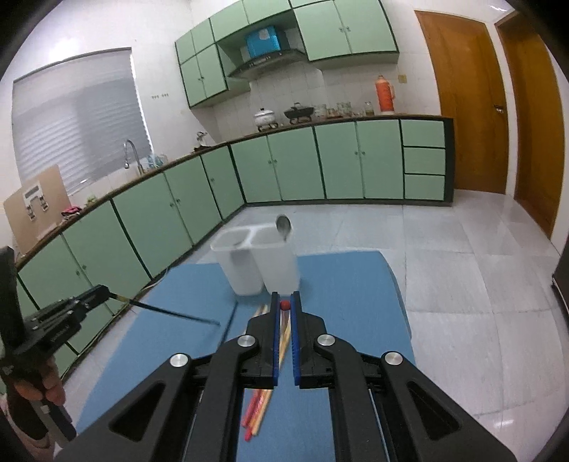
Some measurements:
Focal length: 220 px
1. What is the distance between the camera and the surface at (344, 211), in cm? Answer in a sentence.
From the lens, the surface at (344, 211) is about 185.3cm away.
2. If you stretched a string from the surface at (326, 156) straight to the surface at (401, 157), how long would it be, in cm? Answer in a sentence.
Between the surface at (326, 156) and the surface at (401, 157), the distance is 65.5cm.
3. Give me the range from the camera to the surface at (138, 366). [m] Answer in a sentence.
From the lens, the surface at (138, 366) is about 0.307m away.
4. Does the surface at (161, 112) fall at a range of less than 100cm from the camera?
no
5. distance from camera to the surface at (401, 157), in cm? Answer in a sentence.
Seen from the camera, the surface at (401, 157) lies at a depth of 150.2cm.
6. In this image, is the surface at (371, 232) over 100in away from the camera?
no
